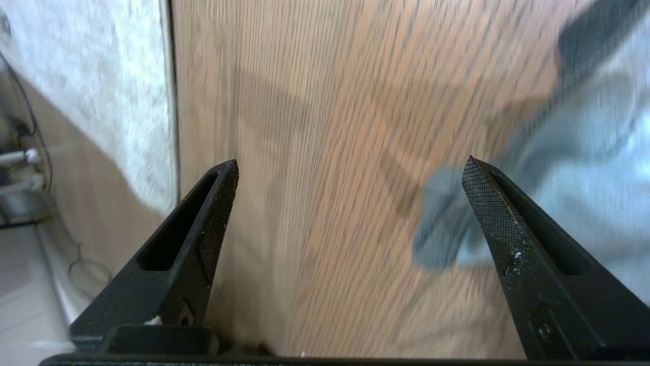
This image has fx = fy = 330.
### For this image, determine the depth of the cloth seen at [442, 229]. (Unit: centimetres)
25.4 cm, roughly.

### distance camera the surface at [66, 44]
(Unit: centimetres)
It's about 68.7 cm away.

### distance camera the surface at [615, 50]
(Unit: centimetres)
About 16.6 cm from the camera.

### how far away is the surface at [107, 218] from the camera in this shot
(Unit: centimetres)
The depth is 88.9 cm.

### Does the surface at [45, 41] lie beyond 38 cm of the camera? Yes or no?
yes

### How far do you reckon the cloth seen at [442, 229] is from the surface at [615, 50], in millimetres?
Roughly 149 mm in a straight line.

